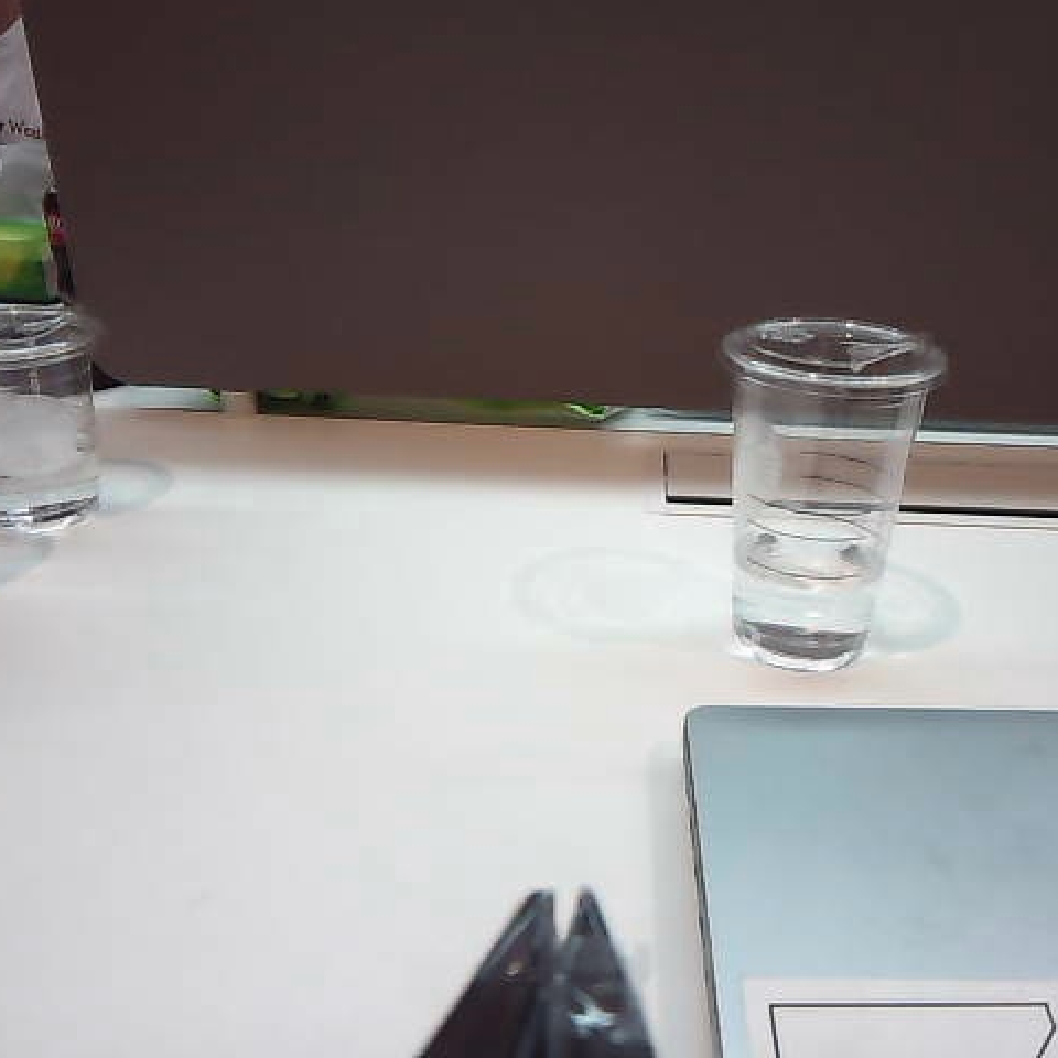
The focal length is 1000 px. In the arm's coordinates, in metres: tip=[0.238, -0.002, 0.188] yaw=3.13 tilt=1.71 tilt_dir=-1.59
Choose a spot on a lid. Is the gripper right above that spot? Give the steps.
Lid: pixel (805, 353)
Spot straight below the gripper: below the image
Gap right in the image ≈ 0.069 m
Gap up in the image ≈ 0.341 m
Image right, in the arm's axes = (cos(yaw), sin(yaw)) = (cos(3.13), sin(3.13)) = (-1.000, 0.012)
Image up, in the arm's axes = (-sin(yaw), cos(yaw)) = (-0.012, -1.000)
Move = gap right × image right + gap up × image up = 0.069 × (-1.000, 0.012) + 0.341 × (-0.012, -1.000) = (-0.073, -0.340) m
Target = tip + move = (0.238, -0.002) + (-0.073, -0.340) = (0.165, -0.342) m
Distance to move = √((-0.073)² + (-0.340)²) = 0.348 m
Lined up (within 0.02 m)? 0.348 ≥ 0.02, so no
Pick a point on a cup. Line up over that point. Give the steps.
Cup: pixel (829, 391)
Spot straight below the gripper: below the image
Gap right in the image ≈ 0.075 m
Gap up in the image ≈ 0.311 m
Image right, in the arm's axes = (cos(yaw), sin(yaw)) = (cos(3.13), sin(3.13)) = (-1.000, 0.012)
Image up, in the arm's axes = (-sin(yaw), cos(yaw)) = (-0.012, -1.000)
Move = gap right × image right + gap up × image up = 0.075 × (-1.000, 0.012) + 0.311 × (-0.012, -1.000) = (-0.079, -0.310) m
Target = tip + move = (0.238, -0.002) + (-0.079, -0.310) = (0.159, -0.312) m
Distance to move = √((-0.079)² + (-0.310)²) = 0.320 m
Already lined up (within 0.02 m)? 0.320 ≥ 0.02, so no
